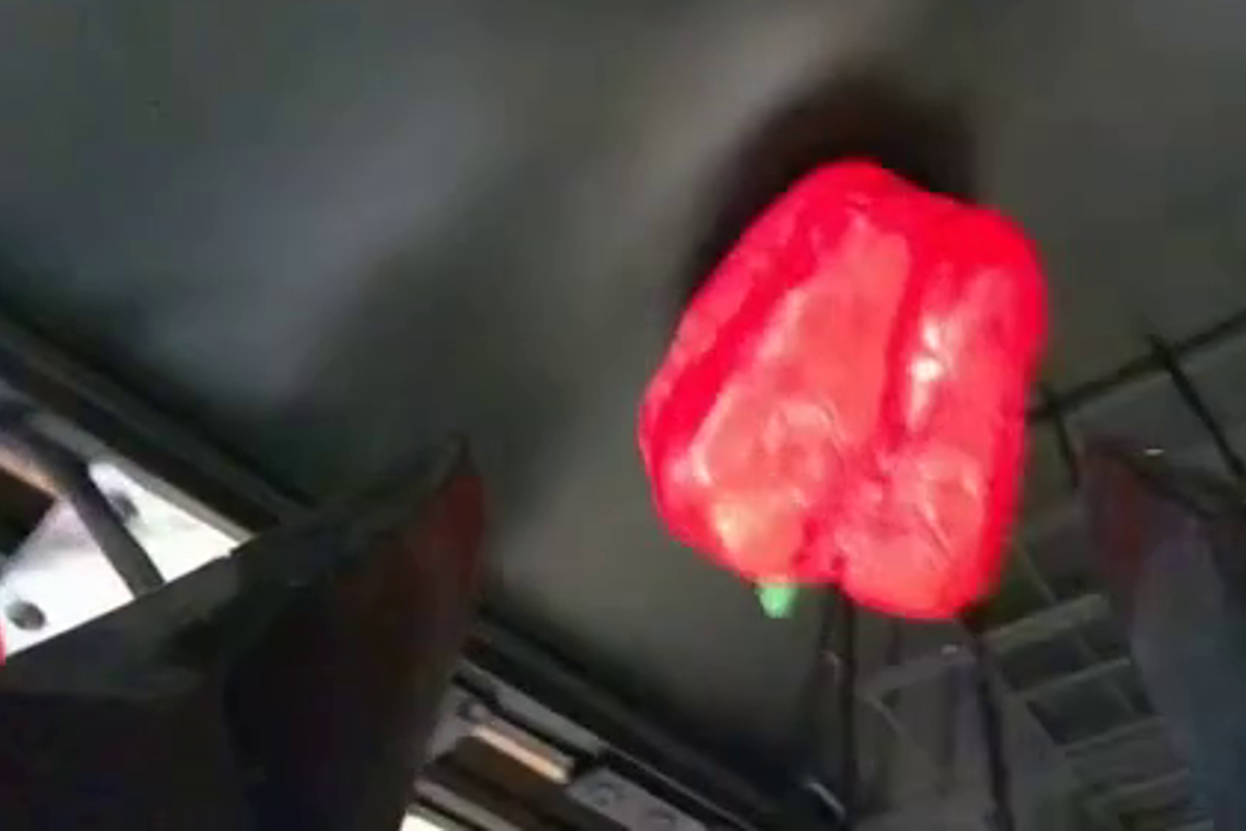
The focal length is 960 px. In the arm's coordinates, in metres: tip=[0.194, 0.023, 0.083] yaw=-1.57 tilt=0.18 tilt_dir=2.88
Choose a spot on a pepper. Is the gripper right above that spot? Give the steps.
Pepper: pixel (833, 406)
Spot straight below the gripper: (779, 252)
Offset right in the image ≈ 0.009 m
Offset up in the image ≈ -0.020 m
Image right, in the arm's axes = (cos(yaw), sin(yaw)) = (cos(-1.57), sin(-1.57)) = (0.001, -1.000)
Image up, in the arm's axes = (-sin(yaw), cos(yaw)) = (1.000, 0.001)
Move = offset right × image right + offset up × image up = 0.009 × (0.001, -1.000) + (-0.020) × (1.000, 0.001) = (-0.020, -0.009) m
New position = tip + move = (0.194, 0.023) + (-0.020, -0.009) = (0.174, 0.014) m
Distance to move = √((-0.020)² + (-0.009)²) = 0.022 m
Lined up (within 0.02 m)? 0.022 ≥ 0.02, so no
